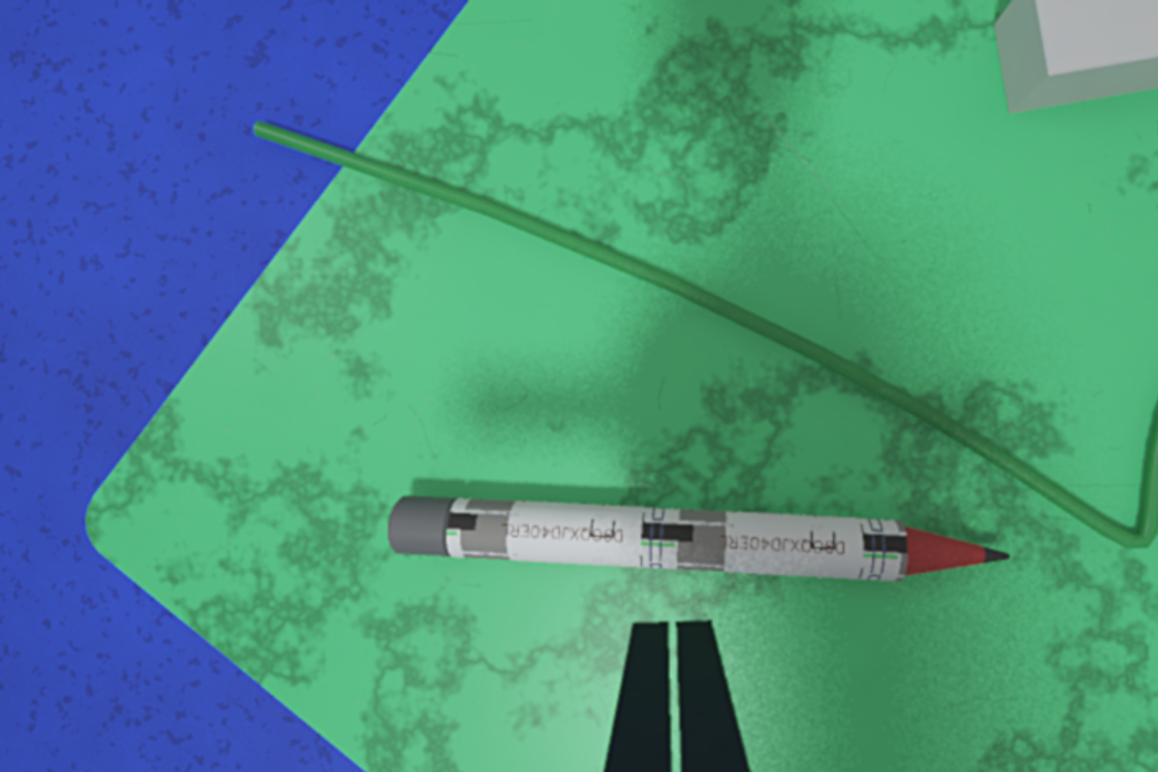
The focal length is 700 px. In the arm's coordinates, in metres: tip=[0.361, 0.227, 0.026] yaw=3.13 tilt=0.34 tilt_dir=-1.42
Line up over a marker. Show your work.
Marker: at (674, 539)
Spot straight below the gripper: (683, 564)
Offset right in the picture ≈ -0.002 m
Offset up in the picture ≈ 0.006 m
Picture right, in the arm's axes = (cos(yaw), sin(yaw)) = (cos(3.13), sin(3.13)) = (-1.000, 0.012)
Picture up, in the arm's axes = (-sin(yaw), cos(yaw)) = (-0.012, -1.000)
Move = offset right × picture right + offset up × picture up = -0.002 × (-1.000, 0.012) + 0.006 × (-0.012, -1.000) = (0.002, -0.006) m
New position = tip + move = (0.361, 0.227) + (0.002, -0.006) = (0.363, 0.221) m
Distance to move = √(0.002² + (-0.006)²) = 0.006 m
Lined up before moving (within 0.02 m)? 0.006 < 0.02, so yes
